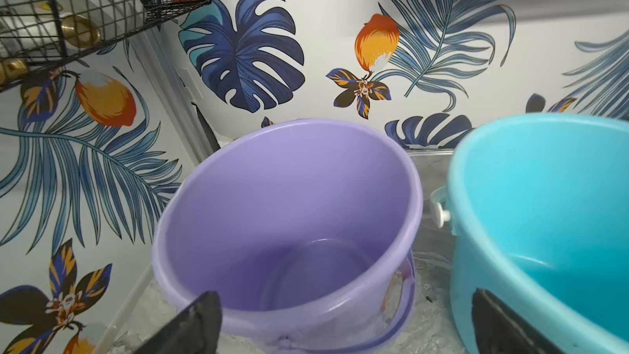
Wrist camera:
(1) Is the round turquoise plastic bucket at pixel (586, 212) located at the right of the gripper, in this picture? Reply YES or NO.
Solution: YES
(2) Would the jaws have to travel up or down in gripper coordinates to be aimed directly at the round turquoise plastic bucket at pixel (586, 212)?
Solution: down
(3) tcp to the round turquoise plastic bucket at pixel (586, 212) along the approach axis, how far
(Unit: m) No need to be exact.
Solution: 0.15
